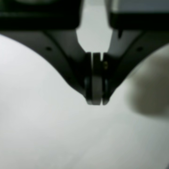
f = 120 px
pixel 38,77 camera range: 7.0 inches
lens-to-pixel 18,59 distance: 7.0 inches
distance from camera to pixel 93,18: 6.8 inches
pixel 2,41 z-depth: 7.0 inches
